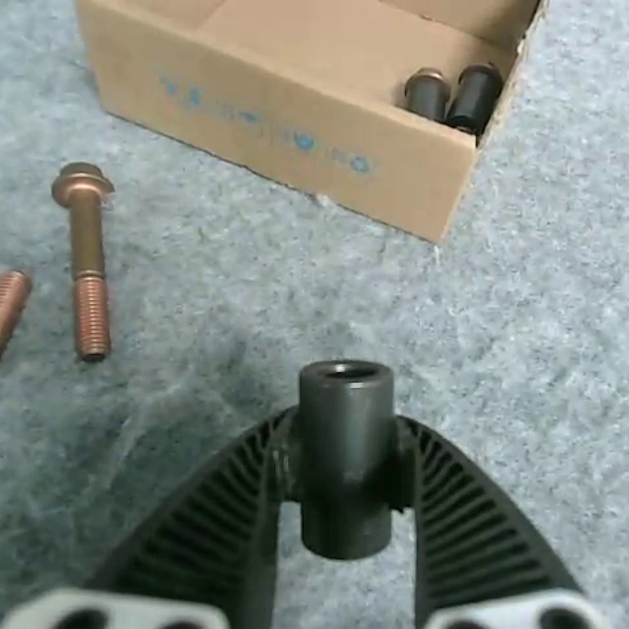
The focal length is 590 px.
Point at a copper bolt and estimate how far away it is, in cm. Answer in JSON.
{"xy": [81, 189], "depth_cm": 20.9}
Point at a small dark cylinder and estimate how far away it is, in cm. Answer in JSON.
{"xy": [346, 422], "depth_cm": 11.0}
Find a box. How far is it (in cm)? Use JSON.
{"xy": [286, 88], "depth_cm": 20.0}
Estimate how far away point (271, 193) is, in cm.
23.6
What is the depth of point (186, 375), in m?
0.19
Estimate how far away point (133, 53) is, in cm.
21.3
